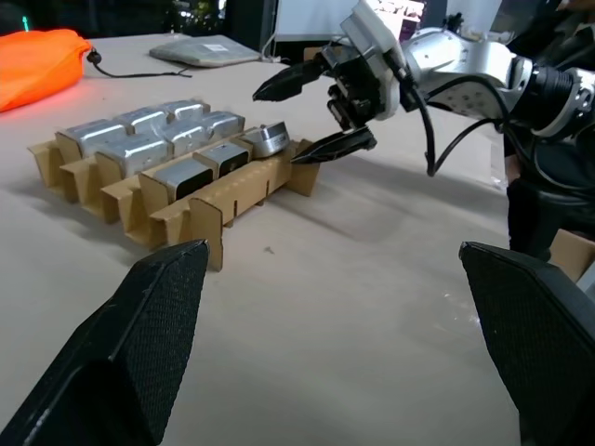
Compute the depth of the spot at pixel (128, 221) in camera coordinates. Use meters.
About 0.249 meters.
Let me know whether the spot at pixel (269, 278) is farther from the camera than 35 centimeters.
Nope.
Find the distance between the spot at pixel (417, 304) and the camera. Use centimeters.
About 24.9 centimeters.
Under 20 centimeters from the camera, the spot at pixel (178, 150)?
Nope.
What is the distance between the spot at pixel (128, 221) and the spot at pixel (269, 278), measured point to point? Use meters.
About 0.103 meters.
